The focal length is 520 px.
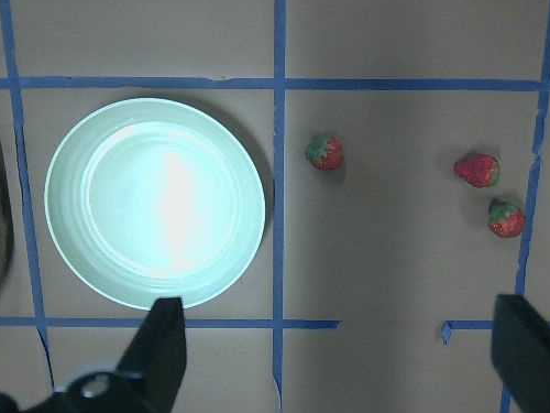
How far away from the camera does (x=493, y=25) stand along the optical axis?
1.412ft

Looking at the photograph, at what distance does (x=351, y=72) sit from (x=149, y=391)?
380 millimetres

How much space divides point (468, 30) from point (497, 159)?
0.119 meters

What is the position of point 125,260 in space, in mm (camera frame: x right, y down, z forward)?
(-141, 51, 499)

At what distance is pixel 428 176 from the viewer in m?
0.471

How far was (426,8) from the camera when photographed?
1.406 feet

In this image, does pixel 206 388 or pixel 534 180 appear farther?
pixel 206 388

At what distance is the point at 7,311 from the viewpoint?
20.76 inches

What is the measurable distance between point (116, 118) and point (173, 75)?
0.063 metres

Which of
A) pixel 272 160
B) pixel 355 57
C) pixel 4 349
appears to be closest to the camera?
pixel 355 57

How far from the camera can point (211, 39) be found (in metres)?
0.444

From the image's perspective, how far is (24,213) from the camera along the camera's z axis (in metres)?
0.497

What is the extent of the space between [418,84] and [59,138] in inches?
12.85

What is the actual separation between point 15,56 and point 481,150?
423mm

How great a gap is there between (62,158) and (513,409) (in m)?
0.511

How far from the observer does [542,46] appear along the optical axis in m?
0.433

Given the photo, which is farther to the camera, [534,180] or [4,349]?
[4,349]

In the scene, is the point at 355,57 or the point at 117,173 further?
the point at 117,173

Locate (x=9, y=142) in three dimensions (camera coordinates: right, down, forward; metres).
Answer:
(-0.241, -0.058, 0.479)

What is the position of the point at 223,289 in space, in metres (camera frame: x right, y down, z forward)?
(-0.047, 0.076, 0.484)

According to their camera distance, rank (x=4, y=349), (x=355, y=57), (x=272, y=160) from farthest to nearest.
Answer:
(x=4, y=349) → (x=272, y=160) → (x=355, y=57)

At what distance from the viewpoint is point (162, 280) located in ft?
1.642

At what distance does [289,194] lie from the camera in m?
0.481
